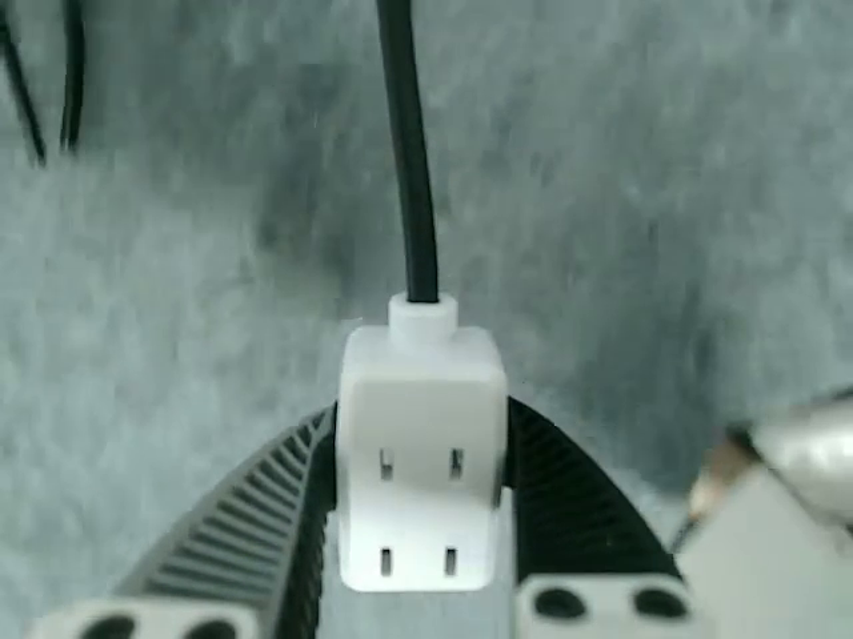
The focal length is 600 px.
The width of the white connector @ (421, 409) is 30 mm.
The span of the white connector @ (421, 409) along its longest direction is 55 mm.
